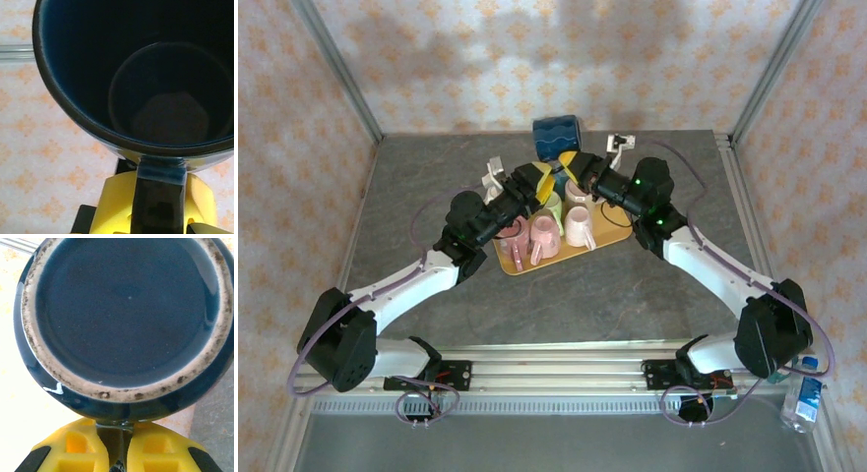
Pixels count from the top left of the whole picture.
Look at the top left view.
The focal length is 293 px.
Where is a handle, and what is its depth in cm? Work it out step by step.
Pixel: (157, 220)
Edge pixels: (131, 212), (183, 215)
Span in the image = √((183 - 131)² + (215 - 212)²) = 52 px
Actual span ≈ 1.5 cm
Depth = focal length × actual span / span in the image = 293 × 1.5 / 52 = 8.5 cm
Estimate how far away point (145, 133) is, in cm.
14.8
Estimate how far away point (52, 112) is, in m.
0.75
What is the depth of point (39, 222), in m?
0.68
